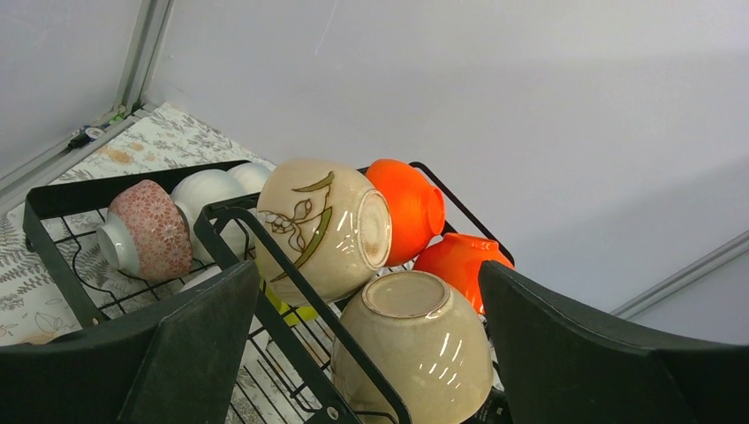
20cm wide hole, the pink-patterned bowl pass or not -> yes
